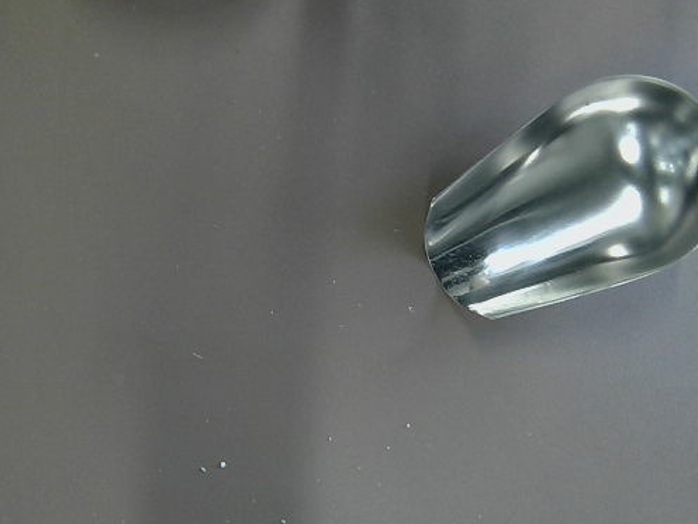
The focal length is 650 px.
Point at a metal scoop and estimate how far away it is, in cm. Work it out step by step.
Location: (605, 189)
Endpoints: (583, 90), (670, 262)
Size in the image = sqrt((670 - 583)**2 + (262 - 90)**2) = 193 px
Physical size ~ 9.5 cm
Depth = focal length * physical size / size in the image = 650 * 9.5 / 193 = 32.0 cm
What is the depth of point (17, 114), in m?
0.357
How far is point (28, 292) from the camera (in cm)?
35.4
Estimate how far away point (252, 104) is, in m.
0.355
